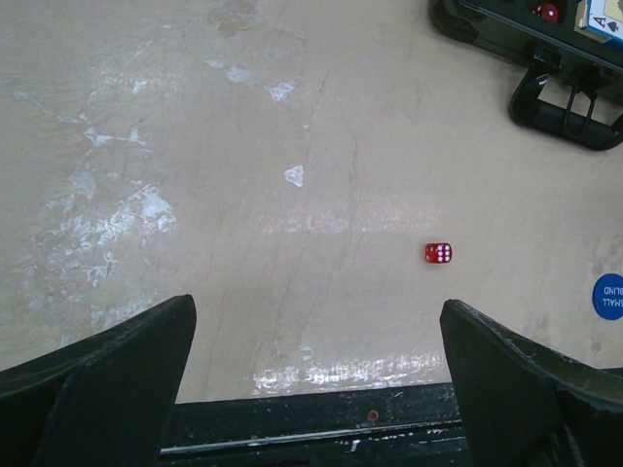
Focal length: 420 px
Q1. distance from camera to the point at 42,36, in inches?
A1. Around 12.1 in.

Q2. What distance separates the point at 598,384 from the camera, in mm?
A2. Around 70 mm.

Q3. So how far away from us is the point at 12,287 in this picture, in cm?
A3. Around 30.2 cm.

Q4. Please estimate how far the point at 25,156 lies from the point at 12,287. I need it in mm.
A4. Around 92 mm.

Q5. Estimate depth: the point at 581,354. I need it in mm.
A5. Around 411 mm.

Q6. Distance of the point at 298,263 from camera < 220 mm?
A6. No.

